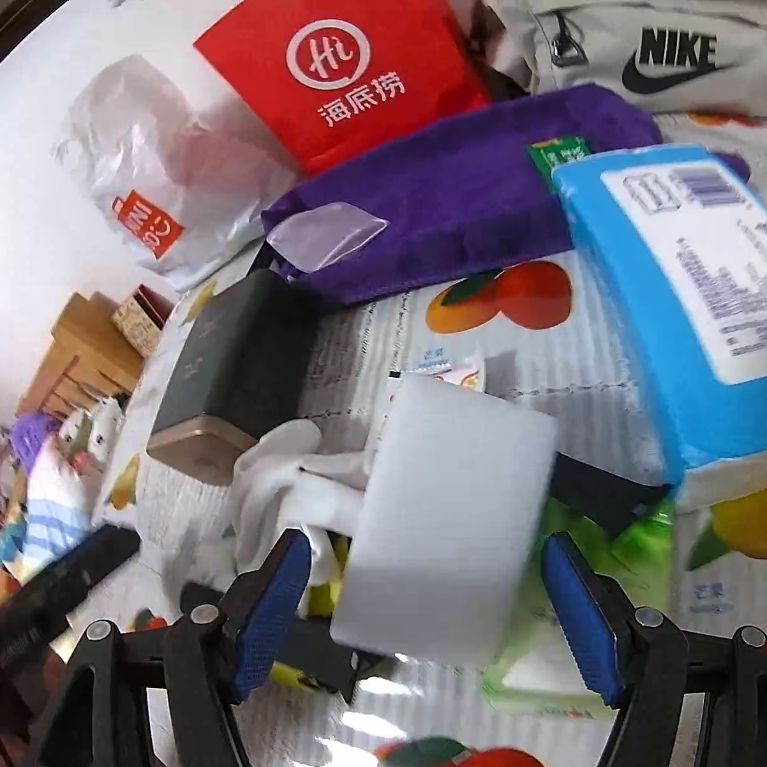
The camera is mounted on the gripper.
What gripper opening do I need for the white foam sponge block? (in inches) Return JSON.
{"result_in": 1.9}
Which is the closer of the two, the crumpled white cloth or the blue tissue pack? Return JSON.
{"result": "blue tissue pack"}
